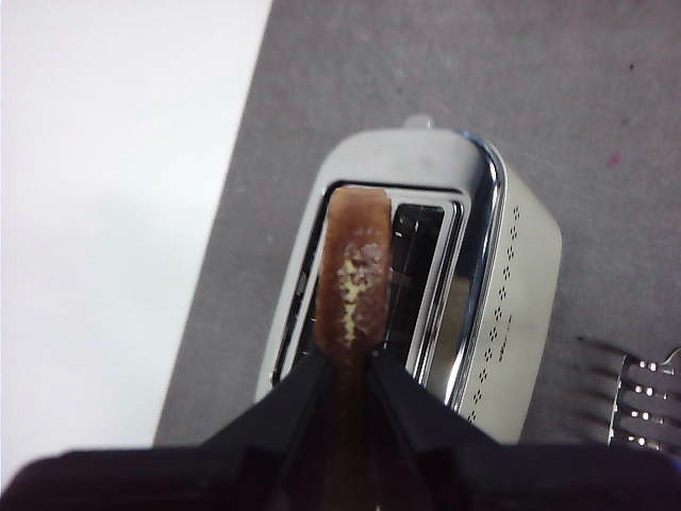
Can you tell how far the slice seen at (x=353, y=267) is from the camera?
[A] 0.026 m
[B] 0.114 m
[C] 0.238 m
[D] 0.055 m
B

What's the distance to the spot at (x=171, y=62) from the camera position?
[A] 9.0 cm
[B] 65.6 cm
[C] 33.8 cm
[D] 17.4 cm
B

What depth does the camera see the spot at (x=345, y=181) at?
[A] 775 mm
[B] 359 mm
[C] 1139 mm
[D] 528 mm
B

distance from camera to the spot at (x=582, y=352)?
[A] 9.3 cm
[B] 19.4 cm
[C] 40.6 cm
C

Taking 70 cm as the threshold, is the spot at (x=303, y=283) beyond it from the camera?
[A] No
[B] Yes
A

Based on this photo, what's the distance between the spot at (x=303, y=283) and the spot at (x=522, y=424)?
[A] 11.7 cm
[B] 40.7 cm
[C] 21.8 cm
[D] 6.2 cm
C

